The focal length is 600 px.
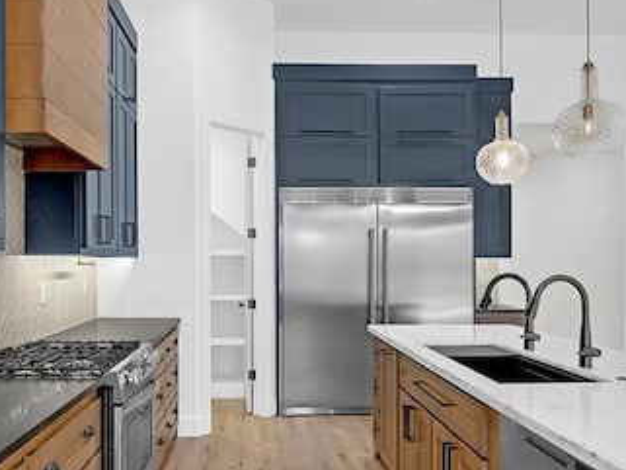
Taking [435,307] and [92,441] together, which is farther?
[435,307]

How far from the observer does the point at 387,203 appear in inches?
210

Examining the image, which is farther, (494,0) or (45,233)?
(494,0)

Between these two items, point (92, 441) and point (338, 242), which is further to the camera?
point (338, 242)

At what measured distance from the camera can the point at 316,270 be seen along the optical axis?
5193 mm

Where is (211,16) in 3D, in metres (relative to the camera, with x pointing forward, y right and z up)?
(4.70, -0.80, 1.68)

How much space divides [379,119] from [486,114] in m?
1.04

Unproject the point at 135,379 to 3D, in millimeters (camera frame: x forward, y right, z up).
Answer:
(2330, -709, -575)

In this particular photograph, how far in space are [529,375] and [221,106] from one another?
3086 millimetres

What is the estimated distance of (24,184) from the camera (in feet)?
9.82

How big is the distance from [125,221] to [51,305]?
81 centimetres

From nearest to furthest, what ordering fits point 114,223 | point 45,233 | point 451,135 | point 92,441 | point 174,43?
point 92,441 < point 45,233 < point 114,223 < point 174,43 < point 451,135

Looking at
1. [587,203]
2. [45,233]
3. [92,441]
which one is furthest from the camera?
[587,203]

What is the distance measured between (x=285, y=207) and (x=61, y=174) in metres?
2.45

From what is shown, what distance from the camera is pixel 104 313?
169 inches

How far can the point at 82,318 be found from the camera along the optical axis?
387 centimetres

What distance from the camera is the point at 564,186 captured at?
7.03 metres

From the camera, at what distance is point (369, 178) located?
5.42 metres

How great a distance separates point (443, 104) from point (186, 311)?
9.66 feet

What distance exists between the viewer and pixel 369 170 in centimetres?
542

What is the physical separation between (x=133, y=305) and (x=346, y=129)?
2.40 m

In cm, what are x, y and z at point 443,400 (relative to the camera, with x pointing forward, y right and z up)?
(246, 52, -68)

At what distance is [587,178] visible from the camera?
6648mm
